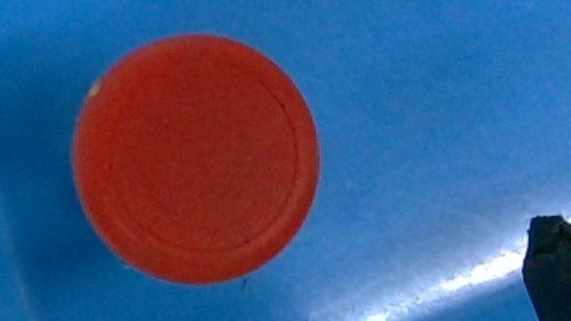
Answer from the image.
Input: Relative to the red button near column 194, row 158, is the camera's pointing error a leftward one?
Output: no
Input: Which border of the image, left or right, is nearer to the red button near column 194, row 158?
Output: left
